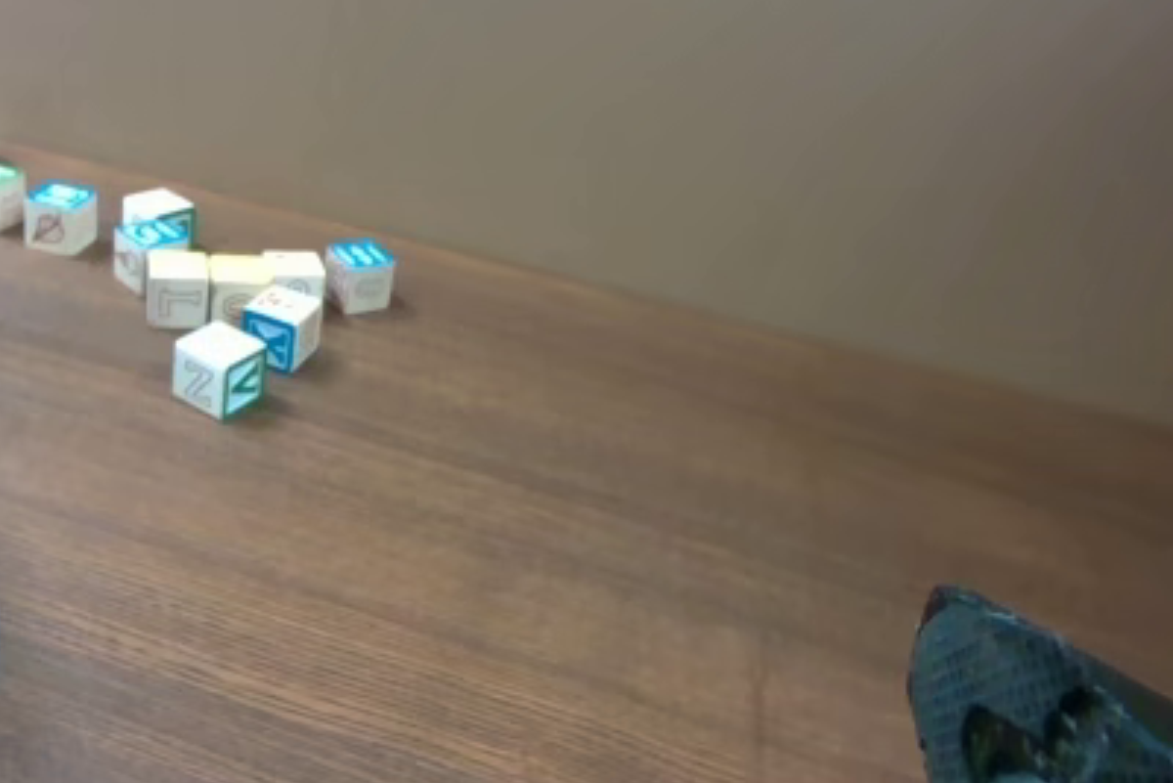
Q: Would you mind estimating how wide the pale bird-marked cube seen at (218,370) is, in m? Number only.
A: 0.040
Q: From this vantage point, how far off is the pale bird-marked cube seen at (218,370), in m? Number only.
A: 0.419
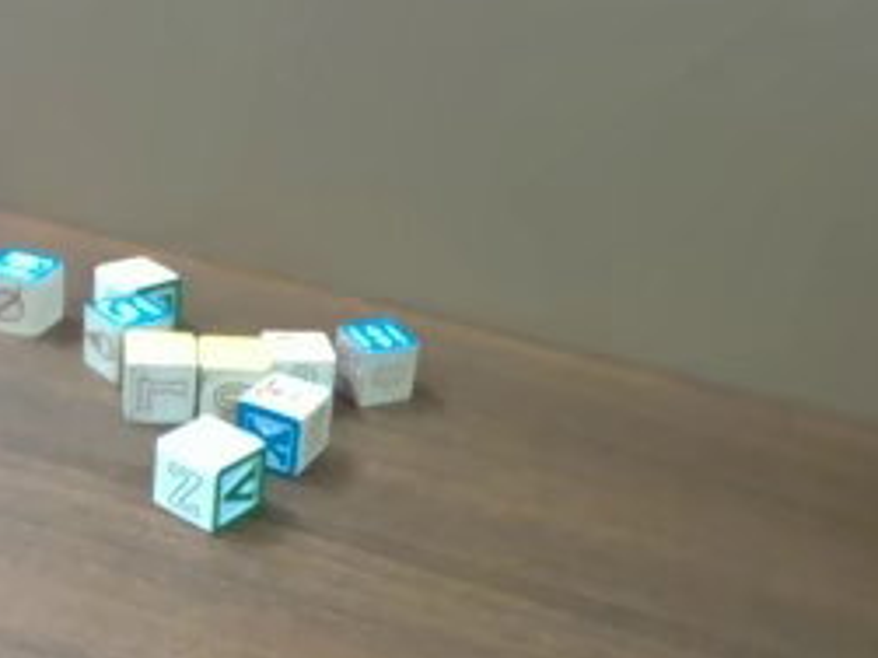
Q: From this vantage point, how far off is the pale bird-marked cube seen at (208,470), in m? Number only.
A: 0.420
